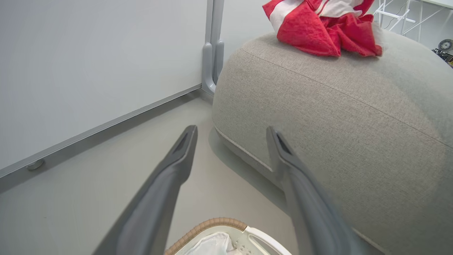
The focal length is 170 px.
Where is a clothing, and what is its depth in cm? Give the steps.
Pixel: (318, 28)
Opposite edges: (274, 28), (373, 28)
Apparent span = 373 - 274 = 99 px
Real span ≈ 16.4 cm
Depth = focal length * real span / apparent span = 170 * 16.4 / 99 = 28.2 cm
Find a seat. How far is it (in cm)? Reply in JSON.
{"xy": [336, 113], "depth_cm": 26.8}
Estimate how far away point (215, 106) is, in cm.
44.0
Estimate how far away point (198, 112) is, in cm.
68.2
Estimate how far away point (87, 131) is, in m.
0.44
